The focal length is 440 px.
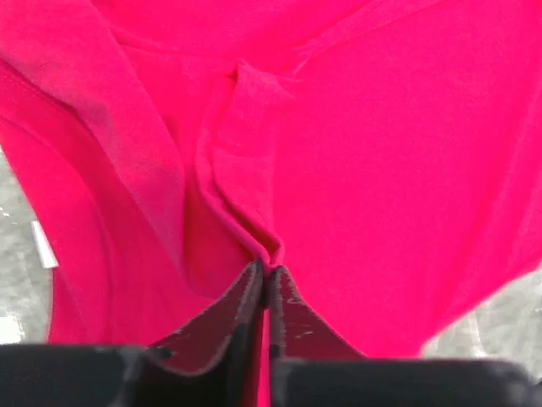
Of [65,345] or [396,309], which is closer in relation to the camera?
[65,345]

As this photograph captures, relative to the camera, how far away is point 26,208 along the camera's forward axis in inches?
9.07

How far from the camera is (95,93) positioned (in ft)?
0.69

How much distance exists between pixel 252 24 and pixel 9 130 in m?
0.15

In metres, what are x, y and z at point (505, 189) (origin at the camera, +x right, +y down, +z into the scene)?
(0.203, -0.012, 0.374)

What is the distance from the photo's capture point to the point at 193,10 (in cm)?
25.6

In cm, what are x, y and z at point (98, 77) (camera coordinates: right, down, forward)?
(-8.1, -5.9, 21.1)

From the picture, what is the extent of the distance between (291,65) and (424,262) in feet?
0.60

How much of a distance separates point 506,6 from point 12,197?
0.40 meters

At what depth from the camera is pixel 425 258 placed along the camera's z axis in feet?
1.12

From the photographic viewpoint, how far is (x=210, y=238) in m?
0.23

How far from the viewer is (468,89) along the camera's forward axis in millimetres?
355

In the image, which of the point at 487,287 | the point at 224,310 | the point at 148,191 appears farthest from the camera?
the point at 487,287

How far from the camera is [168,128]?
245mm

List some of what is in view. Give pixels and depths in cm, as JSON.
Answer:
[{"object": "cloth", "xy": [434, 117], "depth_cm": 34.1}]

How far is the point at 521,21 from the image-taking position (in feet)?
1.24

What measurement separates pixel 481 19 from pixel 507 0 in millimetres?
37

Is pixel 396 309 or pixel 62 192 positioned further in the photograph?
pixel 396 309
